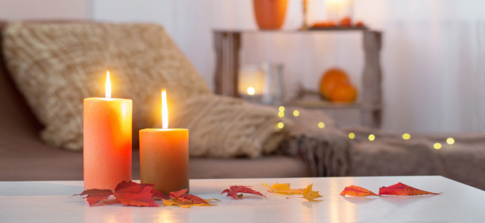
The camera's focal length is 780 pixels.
real length of the wooden shelf unit = 0.6m.
the orange autumn leaf seen at <403, 190> vs the orange pumpkin seen at <332, 81> (larger) = The orange pumpkin.
camera depth of the wooden shelf unit = 2.7m.
